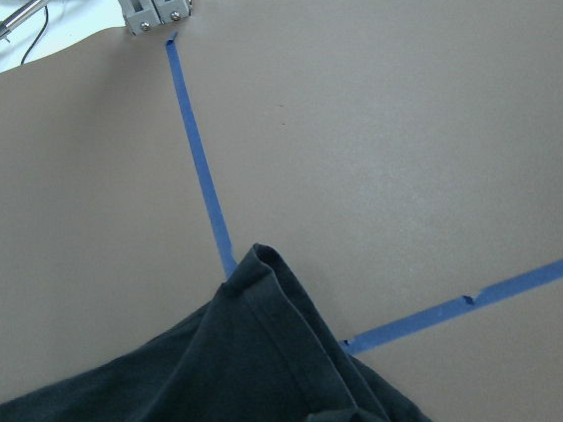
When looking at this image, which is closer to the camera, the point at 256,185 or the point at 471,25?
the point at 256,185

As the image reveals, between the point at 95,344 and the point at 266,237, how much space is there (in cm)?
12.9

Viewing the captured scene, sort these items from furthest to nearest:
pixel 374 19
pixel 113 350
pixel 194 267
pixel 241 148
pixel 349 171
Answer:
pixel 374 19
pixel 241 148
pixel 349 171
pixel 194 267
pixel 113 350

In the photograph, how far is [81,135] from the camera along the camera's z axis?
0.409m

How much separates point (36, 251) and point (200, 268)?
0.133 meters

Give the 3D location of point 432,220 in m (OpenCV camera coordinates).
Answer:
(0.099, 0.006, 0.303)

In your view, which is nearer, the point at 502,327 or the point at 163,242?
the point at 502,327

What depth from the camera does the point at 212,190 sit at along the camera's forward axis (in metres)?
0.349

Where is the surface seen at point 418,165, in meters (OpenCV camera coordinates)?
(0.098, -0.033, 0.330)

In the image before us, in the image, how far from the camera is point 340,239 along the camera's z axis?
1.005 ft

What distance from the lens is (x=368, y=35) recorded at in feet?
1.370

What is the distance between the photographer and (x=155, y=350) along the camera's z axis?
10.71 inches

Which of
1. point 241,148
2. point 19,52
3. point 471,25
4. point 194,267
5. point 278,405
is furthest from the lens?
point 19,52

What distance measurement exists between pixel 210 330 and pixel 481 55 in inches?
12.03

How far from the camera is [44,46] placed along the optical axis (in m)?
0.697

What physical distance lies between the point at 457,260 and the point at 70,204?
0.952 feet

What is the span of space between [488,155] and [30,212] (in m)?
0.351

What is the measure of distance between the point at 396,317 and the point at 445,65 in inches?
8.77

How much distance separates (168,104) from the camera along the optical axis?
41.2 centimetres

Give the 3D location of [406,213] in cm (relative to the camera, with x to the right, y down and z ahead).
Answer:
(8.3, 0.2, 30.9)

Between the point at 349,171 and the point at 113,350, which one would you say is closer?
the point at 113,350

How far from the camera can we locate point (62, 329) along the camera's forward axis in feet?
0.997

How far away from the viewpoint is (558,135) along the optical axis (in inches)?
12.74
